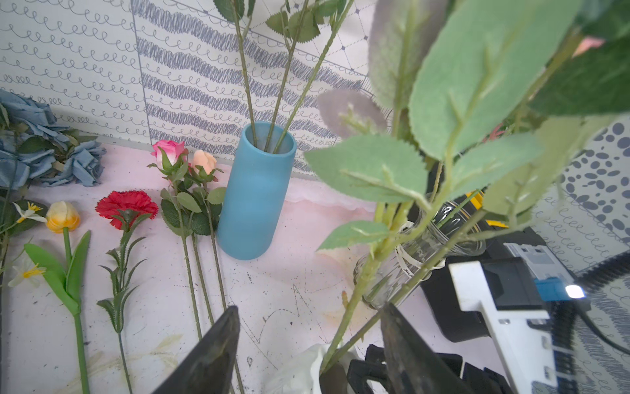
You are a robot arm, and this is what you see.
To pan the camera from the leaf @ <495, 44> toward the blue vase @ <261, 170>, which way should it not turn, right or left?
right
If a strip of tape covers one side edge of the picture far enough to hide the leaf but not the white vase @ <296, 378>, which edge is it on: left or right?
right
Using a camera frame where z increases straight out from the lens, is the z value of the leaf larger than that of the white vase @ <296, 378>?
no
